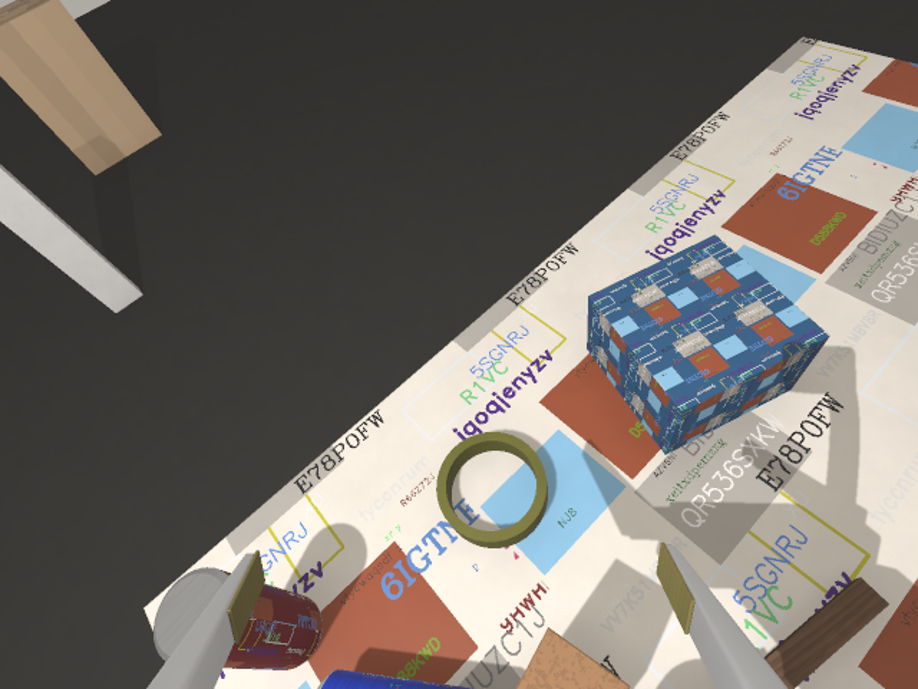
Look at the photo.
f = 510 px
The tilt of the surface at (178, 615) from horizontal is 0°.
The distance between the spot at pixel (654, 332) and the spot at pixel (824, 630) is 228 millimetres.
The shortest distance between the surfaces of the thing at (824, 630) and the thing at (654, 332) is 134 millimetres.
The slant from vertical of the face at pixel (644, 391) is 0°.
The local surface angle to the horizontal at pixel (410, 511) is 0°.
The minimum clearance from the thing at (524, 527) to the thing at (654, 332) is 97 millimetres.
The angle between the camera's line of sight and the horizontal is 55°.
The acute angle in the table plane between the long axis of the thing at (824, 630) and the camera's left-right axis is 32°.
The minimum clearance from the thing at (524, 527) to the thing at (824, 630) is 169 millimetres.
